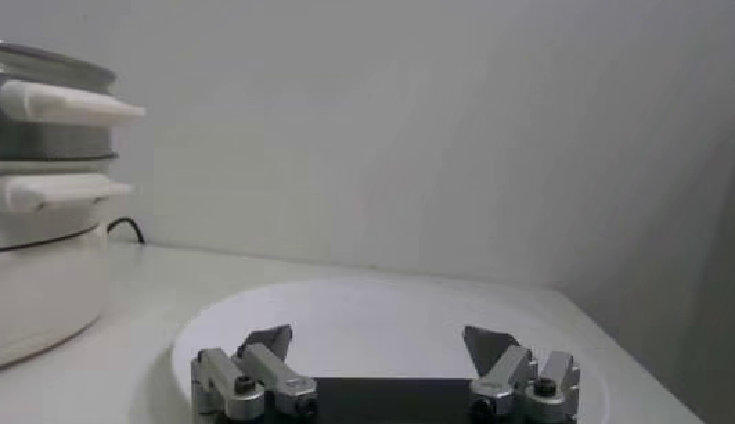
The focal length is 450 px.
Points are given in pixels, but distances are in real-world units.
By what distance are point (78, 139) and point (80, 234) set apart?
0.077 meters

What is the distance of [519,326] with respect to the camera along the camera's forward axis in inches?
17.55

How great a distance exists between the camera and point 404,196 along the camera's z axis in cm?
65.5

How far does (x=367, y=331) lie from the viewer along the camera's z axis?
1.397 ft

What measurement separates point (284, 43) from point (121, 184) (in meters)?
0.376

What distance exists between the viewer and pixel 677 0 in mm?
592

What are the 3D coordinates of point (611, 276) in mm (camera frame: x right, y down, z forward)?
(348, 92, 650)

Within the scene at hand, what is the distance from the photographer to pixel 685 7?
59.3 centimetres

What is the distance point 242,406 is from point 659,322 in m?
0.700

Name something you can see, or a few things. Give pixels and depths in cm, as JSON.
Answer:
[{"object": "plate", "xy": [381, 311], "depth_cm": 46.2}]

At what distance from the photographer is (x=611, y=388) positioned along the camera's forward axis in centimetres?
37.9

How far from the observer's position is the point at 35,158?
0.957ft

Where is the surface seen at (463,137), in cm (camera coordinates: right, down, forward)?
(13.2, -10.3, 63.7)

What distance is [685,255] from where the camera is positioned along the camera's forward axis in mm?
638

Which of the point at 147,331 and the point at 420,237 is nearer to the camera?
the point at 147,331

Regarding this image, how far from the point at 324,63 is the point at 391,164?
16.9 centimetres

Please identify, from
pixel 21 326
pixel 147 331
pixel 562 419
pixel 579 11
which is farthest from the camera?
pixel 579 11

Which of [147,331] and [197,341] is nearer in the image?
[197,341]
